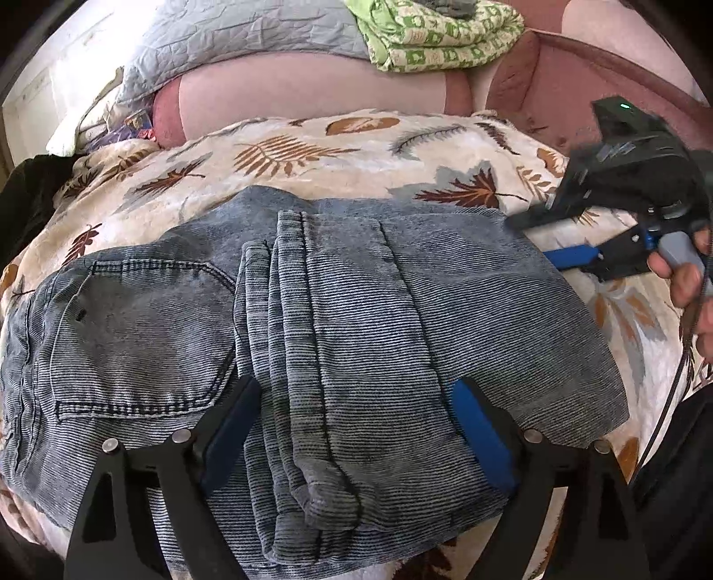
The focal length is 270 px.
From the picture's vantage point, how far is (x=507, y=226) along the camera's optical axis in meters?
0.164

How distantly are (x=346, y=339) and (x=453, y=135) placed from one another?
1.316 feet

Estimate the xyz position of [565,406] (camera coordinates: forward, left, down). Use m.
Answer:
(0.091, -0.095, 0.045)

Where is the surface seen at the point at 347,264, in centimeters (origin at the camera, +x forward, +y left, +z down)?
(13.5, 0.4, -2.0)

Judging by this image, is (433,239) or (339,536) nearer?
(339,536)

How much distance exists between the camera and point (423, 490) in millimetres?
74

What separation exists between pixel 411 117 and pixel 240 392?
0.545m

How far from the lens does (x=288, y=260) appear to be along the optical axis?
133 millimetres

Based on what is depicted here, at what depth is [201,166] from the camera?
0.288 m

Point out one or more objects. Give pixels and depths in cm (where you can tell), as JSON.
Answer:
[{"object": "pink headboard", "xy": [579, 72]}, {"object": "leaf-patterned blanket", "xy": [356, 151], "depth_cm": 29.4}, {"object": "grey quilted pillow", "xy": [232, 40]}, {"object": "folded green patterned cloth", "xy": [437, 35]}]

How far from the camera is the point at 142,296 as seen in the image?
0.127 metres

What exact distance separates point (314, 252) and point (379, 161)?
0.647 feet

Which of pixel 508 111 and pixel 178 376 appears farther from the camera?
pixel 508 111

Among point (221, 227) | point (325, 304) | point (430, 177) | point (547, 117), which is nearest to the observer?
point (325, 304)

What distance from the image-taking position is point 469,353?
0.109 metres

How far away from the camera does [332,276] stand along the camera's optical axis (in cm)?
13.0

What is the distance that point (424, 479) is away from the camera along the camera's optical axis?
77 millimetres

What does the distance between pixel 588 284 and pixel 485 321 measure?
0.391 feet
